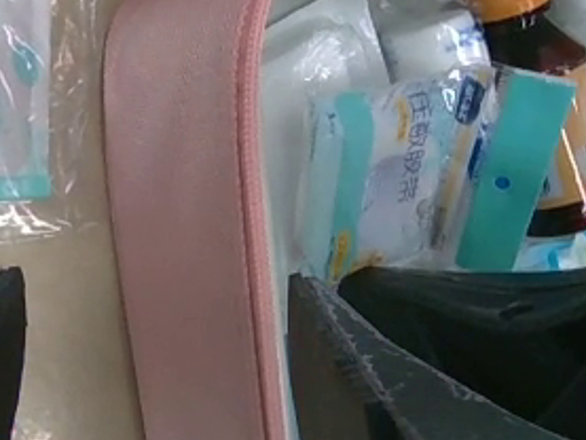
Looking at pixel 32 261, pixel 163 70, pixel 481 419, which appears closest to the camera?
pixel 481 419

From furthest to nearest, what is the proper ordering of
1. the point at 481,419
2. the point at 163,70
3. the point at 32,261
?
the point at 32,261 → the point at 163,70 → the point at 481,419

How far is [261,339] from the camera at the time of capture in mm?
193

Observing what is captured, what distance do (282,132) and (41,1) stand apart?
0.080m

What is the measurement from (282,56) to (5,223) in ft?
0.322

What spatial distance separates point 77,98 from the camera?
9.44 inches

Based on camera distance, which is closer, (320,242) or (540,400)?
(540,400)

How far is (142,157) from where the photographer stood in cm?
22.4

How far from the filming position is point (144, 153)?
0.222 metres

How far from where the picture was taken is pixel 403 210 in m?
0.274

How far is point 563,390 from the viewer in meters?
0.207

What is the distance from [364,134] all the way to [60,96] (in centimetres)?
9.4

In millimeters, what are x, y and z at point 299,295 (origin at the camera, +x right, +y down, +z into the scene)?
(1, 12, 133)

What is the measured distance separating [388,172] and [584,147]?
0.084 metres

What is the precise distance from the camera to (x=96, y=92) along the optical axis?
0.245 meters

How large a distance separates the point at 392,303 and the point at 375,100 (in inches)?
2.45

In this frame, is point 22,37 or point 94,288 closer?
point 22,37

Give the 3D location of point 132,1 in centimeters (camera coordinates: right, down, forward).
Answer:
(-4.8, -6.6, 24.0)

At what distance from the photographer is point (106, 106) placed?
0.242 m

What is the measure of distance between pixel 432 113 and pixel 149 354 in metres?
0.120

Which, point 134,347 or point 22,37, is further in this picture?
point 134,347

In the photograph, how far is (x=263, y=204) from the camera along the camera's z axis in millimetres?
186

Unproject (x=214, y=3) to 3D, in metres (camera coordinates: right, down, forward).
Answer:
(-0.019, -0.052, 0.193)
